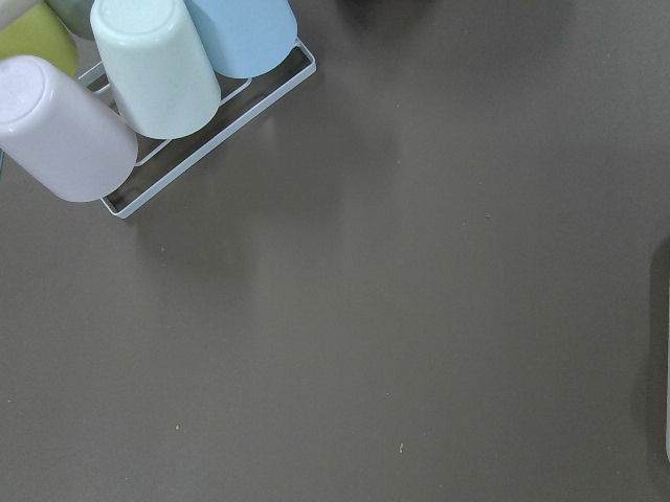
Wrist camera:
d(the rack at (221,137), the spot at (375,54)) - 16 centimeters
estimated 3D distance, the spot at (298,344) to the spot at (269,316) - 3 centimeters
3D dist the spot at (107,462) to the spot at (203,363) - 11 centimeters
the rack at (221,137) distance from lens - 44 centimeters
estimated 3D distance, the spot at (543,355) to the spot at (209,361) - 28 centimeters
depth of the spot at (375,54) - 44 centimeters
